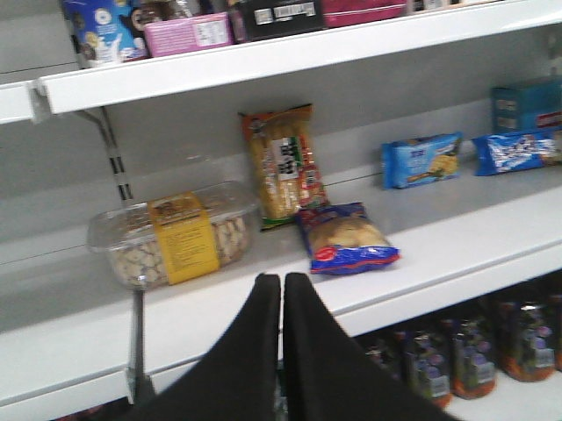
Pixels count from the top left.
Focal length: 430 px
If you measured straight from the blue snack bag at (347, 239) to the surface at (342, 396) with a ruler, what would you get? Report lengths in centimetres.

Estimated: 52 cm.

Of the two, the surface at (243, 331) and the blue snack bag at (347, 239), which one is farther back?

Looks like the blue snack bag at (347, 239).

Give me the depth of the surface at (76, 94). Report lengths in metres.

Depth: 0.36 m.

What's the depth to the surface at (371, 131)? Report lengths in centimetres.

Estimated at 85 cm.

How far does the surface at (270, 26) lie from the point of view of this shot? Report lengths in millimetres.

About 423 mm from the camera.

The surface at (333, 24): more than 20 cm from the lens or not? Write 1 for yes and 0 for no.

1

